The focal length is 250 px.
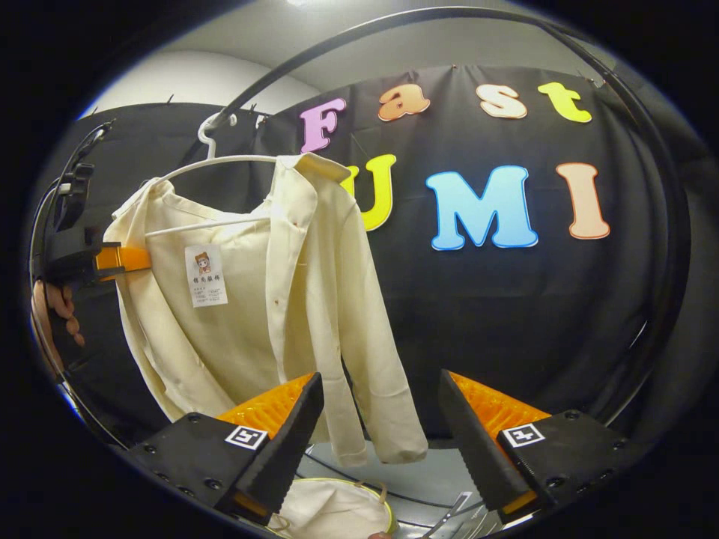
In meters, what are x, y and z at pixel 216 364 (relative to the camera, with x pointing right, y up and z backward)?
(-0.224, -0.162, -0.293)

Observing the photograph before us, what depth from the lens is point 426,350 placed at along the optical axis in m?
0.79

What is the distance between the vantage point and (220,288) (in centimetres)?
28.4

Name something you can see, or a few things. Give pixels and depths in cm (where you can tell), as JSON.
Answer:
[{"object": "white plastic hanger", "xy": [214, 161]}, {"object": "cream cotton shirt", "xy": [252, 299], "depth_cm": 29.6}, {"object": "curved black rail", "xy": [319, 53]}, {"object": "round cloth-lined laundry hamper", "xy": [334, 509]}]

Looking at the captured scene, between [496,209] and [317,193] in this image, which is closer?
[317,193]

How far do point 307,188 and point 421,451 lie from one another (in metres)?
0.53

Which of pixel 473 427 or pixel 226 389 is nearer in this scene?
pixel 473 427

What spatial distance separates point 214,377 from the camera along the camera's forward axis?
0.29 meters

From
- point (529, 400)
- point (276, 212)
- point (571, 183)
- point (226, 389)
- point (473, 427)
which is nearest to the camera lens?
point (473, 427)

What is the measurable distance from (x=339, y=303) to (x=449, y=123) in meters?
0.81

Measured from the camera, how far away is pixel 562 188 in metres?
0.50

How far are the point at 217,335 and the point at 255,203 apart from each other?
95.0 cm

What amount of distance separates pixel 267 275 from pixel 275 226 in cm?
6.2

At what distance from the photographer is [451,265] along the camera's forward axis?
0.72 meters

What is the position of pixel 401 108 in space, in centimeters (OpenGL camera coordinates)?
(14.5, 73.0, -73.5)

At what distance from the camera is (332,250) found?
0.961 feet

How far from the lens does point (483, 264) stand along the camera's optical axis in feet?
2.19

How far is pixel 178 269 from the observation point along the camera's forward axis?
0.26 metres
